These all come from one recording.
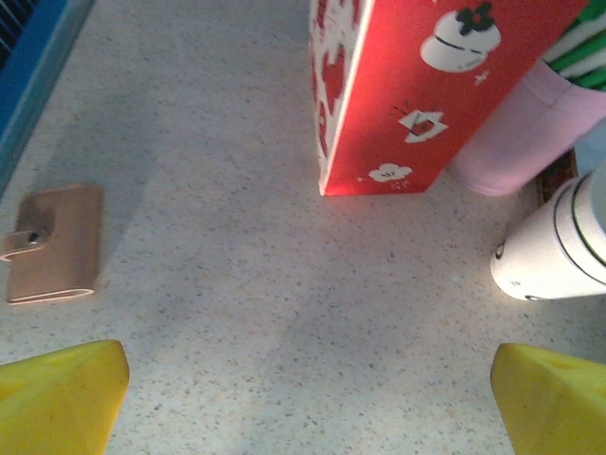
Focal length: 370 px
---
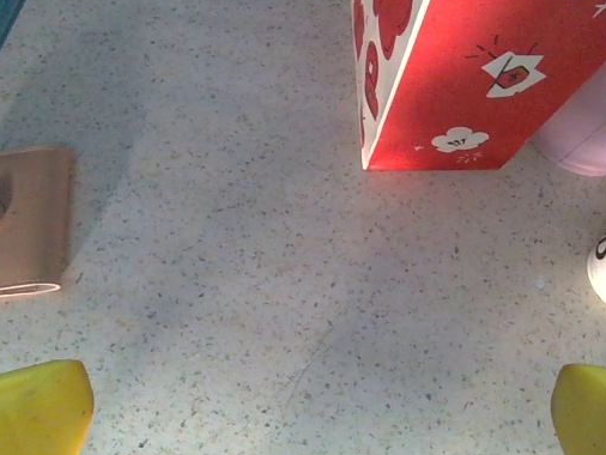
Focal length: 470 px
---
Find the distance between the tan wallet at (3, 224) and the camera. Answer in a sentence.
The camera's distance to the tan wallet at (3, 224) comes out to 31.9cm.
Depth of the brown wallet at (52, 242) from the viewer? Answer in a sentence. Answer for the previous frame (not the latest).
The camera sees the brown wallet at (52, 242) at a depth of 33.0cm.
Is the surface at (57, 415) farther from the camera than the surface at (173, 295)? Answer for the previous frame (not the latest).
nope
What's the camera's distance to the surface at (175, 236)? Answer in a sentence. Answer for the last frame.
The surface at (175, 236) lies at roughly 34.0cm from the camera.
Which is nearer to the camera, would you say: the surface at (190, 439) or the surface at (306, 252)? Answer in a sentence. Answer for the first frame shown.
Of the surface at (190, 439) and the surface at (306, 252), nearest the camera position is the surface at (190, 439).
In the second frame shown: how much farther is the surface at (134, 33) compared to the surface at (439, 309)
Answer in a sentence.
The surface at (134, 33) is more remote from the camera than the surface at (439, 309) by 7.6cm.
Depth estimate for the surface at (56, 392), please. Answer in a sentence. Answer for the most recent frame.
Seen from the camera, the surface at (56, 392) lies at a depth of 8.5cm.
